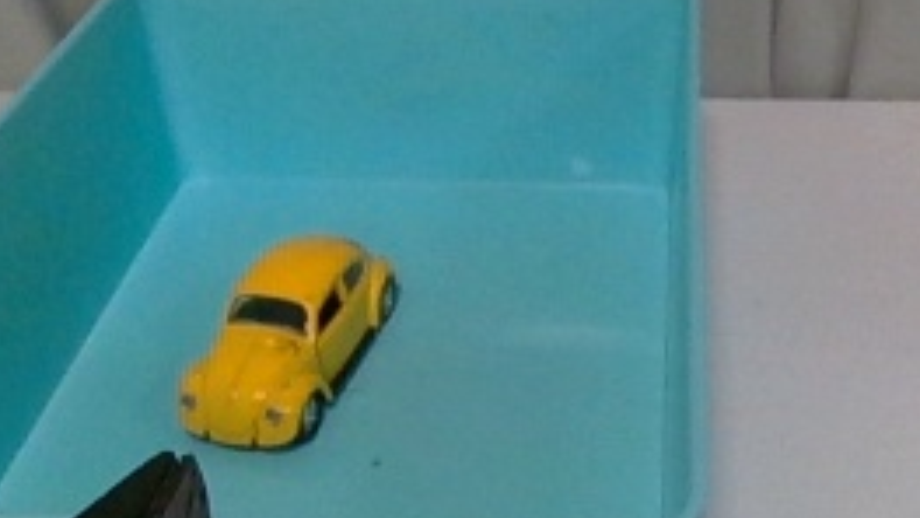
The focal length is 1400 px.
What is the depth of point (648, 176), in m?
0.618
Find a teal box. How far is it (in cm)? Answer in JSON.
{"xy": [141, 183], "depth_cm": 57.5}
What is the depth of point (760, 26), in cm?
65.2
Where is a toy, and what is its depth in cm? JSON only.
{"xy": [313, 299], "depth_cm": 47.1}
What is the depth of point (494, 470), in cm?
45.7
